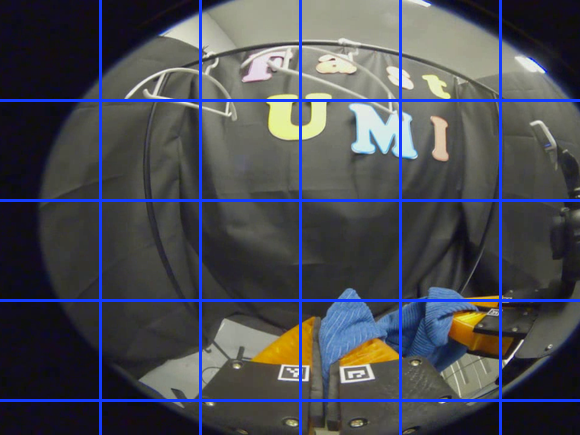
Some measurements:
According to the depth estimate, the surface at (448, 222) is 69.3 centimetres from the camera.
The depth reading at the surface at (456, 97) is 48.2 centimetres.
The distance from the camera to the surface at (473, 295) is 66.3 centimetres.
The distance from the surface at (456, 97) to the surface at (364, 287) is 119.6 centimetres.
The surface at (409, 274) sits 79.3 centimetres from the camera.
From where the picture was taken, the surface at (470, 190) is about 58.2 centimetres away.
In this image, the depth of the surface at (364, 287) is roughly 82.1 centimetres.
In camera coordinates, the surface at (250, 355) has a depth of 94.6 centimetres.
